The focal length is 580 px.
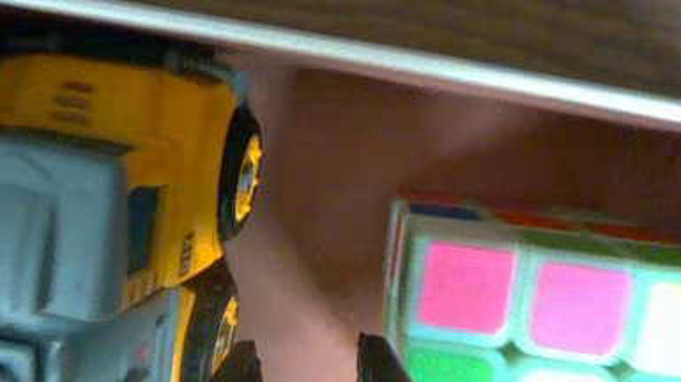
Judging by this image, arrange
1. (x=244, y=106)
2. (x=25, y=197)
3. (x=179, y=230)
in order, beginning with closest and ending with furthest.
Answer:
(x=25, y=197), (x=179, y=230), (x=244, y=106)

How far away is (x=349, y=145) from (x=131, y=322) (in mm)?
75

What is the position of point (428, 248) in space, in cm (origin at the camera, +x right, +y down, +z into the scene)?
(1.5, 1.0, 10.0)

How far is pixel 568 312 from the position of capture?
0.328 feet

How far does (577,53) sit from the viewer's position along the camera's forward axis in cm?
15.1

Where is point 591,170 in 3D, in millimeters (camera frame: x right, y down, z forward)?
(65, -6, 154)

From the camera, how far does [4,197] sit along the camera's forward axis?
9.3 centimetres

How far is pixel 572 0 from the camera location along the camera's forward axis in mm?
149

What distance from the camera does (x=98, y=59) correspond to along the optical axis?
0.374ft

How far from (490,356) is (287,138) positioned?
3.13 inches

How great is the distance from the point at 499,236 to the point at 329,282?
0.067 meters

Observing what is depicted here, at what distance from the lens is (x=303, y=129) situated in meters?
0.155

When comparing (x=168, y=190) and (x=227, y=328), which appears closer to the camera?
(x=168, y=190)

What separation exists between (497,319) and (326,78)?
79mm

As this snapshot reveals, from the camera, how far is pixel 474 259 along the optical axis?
0.327 feet

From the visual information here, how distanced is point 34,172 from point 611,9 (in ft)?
0.457

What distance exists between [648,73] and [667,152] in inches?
0.82

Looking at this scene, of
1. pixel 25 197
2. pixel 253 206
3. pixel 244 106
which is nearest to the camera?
pixel 25 197

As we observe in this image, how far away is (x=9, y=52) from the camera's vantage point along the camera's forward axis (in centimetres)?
11.6

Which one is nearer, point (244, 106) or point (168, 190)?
point (168, 190)

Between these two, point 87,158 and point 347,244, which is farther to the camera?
point 347,244

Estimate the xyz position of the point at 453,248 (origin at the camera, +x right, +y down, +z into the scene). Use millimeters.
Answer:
(19, 10, 100)

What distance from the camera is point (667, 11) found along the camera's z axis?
0.148 meters
